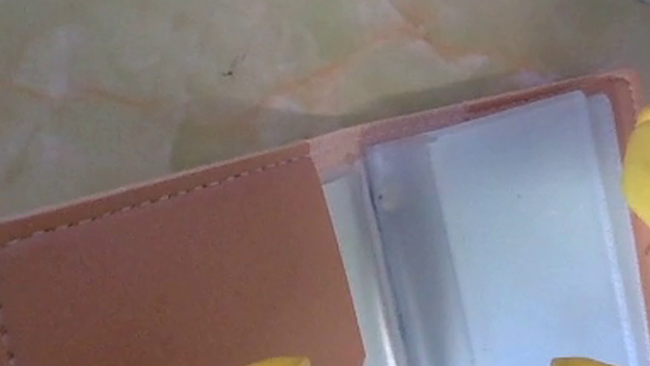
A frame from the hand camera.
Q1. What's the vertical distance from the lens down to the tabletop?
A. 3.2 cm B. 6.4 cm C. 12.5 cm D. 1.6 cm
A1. C

